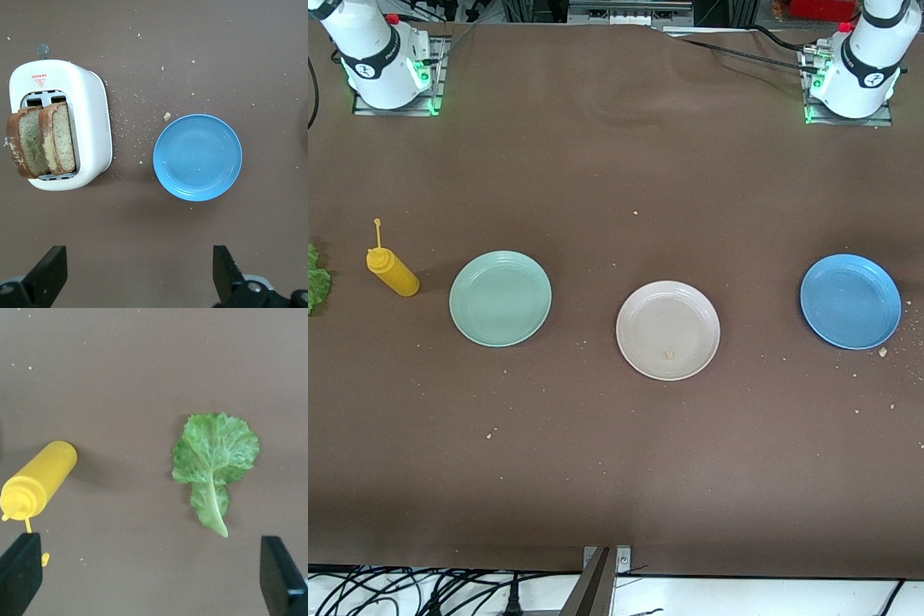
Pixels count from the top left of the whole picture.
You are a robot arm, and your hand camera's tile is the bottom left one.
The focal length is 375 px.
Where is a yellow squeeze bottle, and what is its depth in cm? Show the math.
Location: (40, 481)
Edge pixels: (19, 470), (54, 494)
Apparent span = √((54 - 19)² + (494 - 470)²) = 42 px
True span ≈ 4.5 cm
Depth = focal length × true span / apparent span = 375 × 4.5 / 42 = 40.2 cm
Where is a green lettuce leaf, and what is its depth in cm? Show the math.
Location: (214, 455)
Edge pixels: (194, 509), (228, 415)
Apparent span = √((228 - 194)² + (509 - 415)²) = 100 px
True span ≈ 14.0 cm
Depth = focal length × true span / apparent span = 375 × 14.0 / 100 = 52.5 cm
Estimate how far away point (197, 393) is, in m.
0.508
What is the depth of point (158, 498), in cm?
54.3
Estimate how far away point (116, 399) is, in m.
0.509
